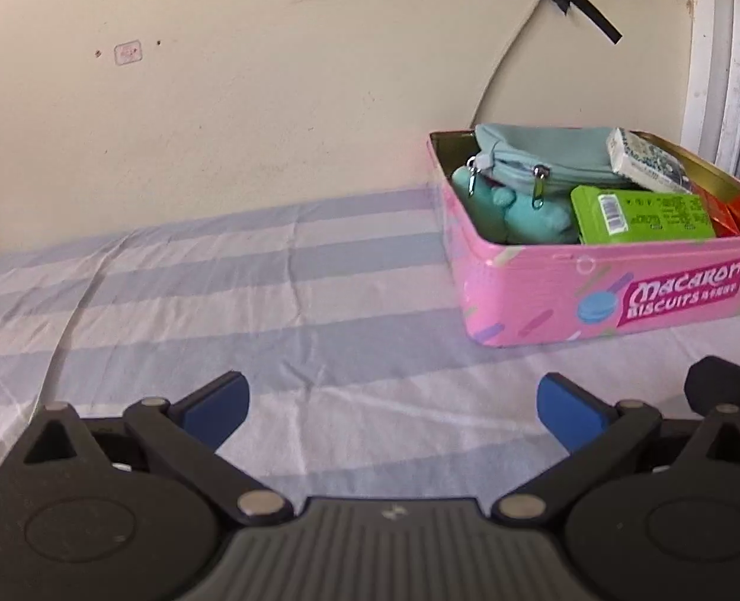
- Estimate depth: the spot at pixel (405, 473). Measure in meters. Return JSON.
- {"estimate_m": 0.21}
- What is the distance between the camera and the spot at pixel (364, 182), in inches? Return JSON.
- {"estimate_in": 20}
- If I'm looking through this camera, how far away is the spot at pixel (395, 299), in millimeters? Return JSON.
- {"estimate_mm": 329}
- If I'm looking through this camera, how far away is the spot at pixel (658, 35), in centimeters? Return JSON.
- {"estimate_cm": 44}
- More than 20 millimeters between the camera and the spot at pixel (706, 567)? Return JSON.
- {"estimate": true}
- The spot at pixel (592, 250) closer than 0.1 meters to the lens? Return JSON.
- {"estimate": false}
